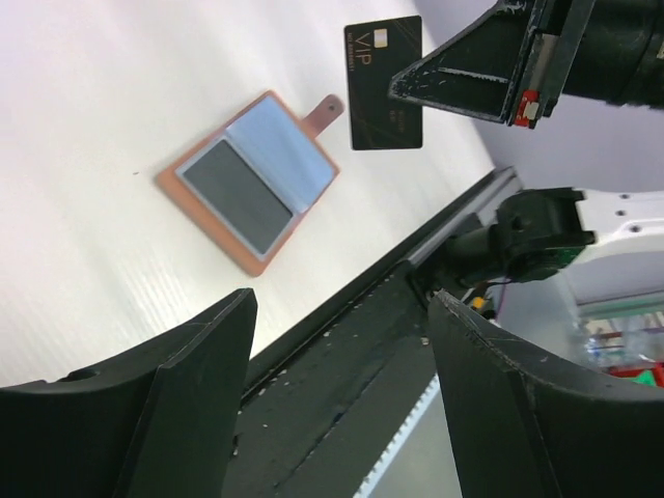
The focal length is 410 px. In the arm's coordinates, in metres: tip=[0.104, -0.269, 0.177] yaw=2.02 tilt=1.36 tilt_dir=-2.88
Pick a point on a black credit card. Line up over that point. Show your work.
Black credit card: at (381, 47)
Going straight down, the gripper lands at: (176, 355)
Gap right in the picture ≈ 0.051 m
Gap up in the picture ≈ 0.188 m
Picture right, in the arm's axes = (cos(yaw), sin(yaw)) = (cos(2.02), sin(2.02)) = (-0.434, 0.901)
Picture up, in the arm's axes = (-sin(yaw), cos(yaw)) = (-0.901, -0.434)
Move = gap right · picture right + gap up · picture up = 0.051 · (-0.434, 0.901) + 0.188 · (-0.901, -0.434) = (-0.192, -0.036) m
New position = tip + move = (0.104, -0.269) + (-0.192, -0.036) = (-0.088, -0.305) m
Length of the move = √((-0.192)² + (-0.036)²) = 0.195 m
Already lined up (within 0.02 m)? 0.195 ≥ 0.02, so no
